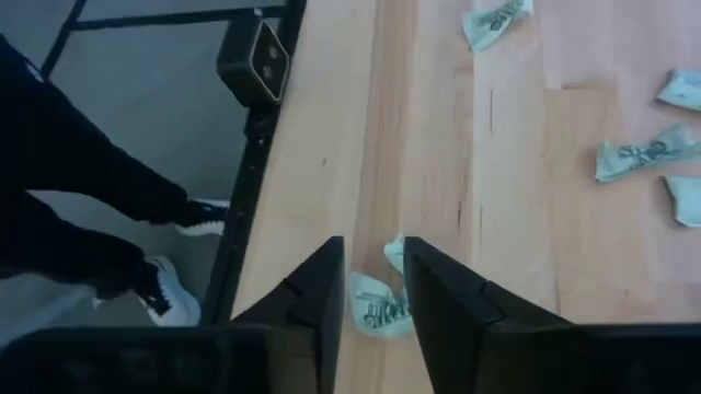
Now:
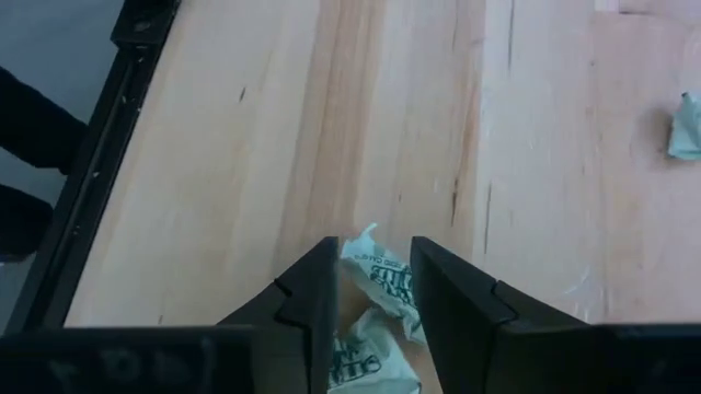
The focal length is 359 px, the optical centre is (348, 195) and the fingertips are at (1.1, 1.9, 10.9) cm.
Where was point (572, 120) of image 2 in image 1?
[532, 161]
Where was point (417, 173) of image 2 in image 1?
[435, 200]
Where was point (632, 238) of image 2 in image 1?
[574, 235]
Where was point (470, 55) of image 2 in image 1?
[464, 123]
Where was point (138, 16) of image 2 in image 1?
[258, 117]
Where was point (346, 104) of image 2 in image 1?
[389, 160]
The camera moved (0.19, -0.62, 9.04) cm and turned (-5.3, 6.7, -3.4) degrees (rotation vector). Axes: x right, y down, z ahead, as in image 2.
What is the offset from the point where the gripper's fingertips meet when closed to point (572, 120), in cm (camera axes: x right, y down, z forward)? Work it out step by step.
In image 1: (532, 161)
Lens distortion: small
With the camera's turn undone = (532, 161) rotated by (5.3, -6.7, 3.4) degrees = (486, 139)
Disparity in x = 486 - 572 = -86 px
Pixels from centre = 486 - 348 = 138 px
Depth = (focal length × move right - pixels from centre × move ahead) / disparity = (359 × 0.19 - 138 × 9.04) / (-86) = (68.21 - 1247.52) / (-86) = -1179.31 / (-86) = 13.7 cm
Right of the camera ≈ 8.7 cm
Down from the camera ≈ -2.9 cm
From the fingertips = (right, down, depth) - fingertips = (8.7, -2.9, 13.7) - (1.1, 1.9, 10.9) = (7.6, -4.8, 2.8) cm
Between the fingers? no
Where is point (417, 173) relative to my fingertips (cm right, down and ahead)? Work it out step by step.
In image 1: (435, 200)
Lens distortion: small
With the camera's turn undone = (435, 200) rotated by (5.3, -6.7, 3.4) degrees = (392, 171)
Disparity in x = 392 - 417 = -25 px
Pixels from centre = 392 - 348 = 44 px
Depth = (focal length × move right - pixels from centre × move ahead) / disparity = (359 × 0.19 - 44 × 9.04) / (-25) = (68.21 - 397.76) / (-25) = -329.55 / (-25) = 13.2 cm
Right of the camera = (x - centre x) × depth / focal length = (417 - 348) × 13.2 / 359 = 2.5 cm
Down from the camera = (y - centre y) × depth / focal length = (173 - 195) × 13.2 / 359 = -0.8 cm
From the fingertips = (right, down, depth) - fingertips = (2.5, -0.8, 13.2) - (1.1, 1.9, 10.9) = (1.4, -2.7, 2.3) cm
Between the fingers? no
